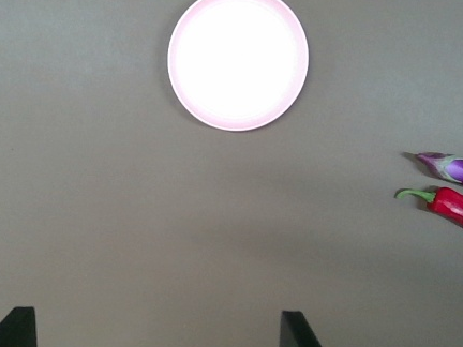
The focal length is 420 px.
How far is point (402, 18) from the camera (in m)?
0.60
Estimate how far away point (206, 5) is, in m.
0.58
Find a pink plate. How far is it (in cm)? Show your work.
Pixel: (237, 60)
Opposite edges: (168, 58), (308, 58)
Span in the image = 308 - 168 = 140 px
True span ≈ 19.8 cm
Depth = focal length * true span / span in the image = 420 * 19.8 / 140 = 59.4 cm
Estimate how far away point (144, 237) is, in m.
0.66
